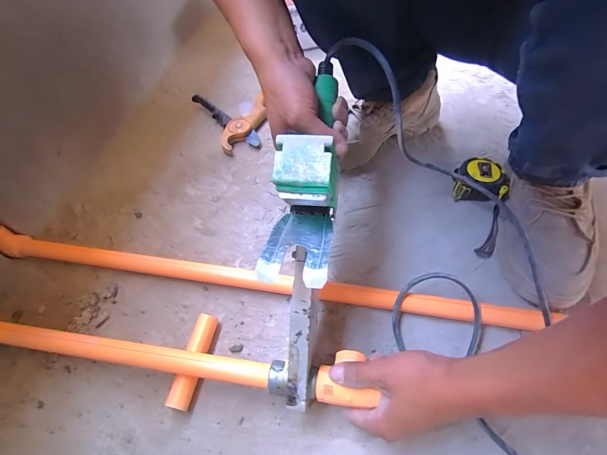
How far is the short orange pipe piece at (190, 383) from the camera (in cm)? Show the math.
Edge pixels: (209, 314), (175, 409)
Real span ≈ 12.4 cm
Span in pixels = √((209 - 175)² + (409 - 314)²) = 101 px
Focal length ≈ 310 px
Depth = focal length · real span / span in pixels = 310 · 12.4 / 101 = 38.1 cm
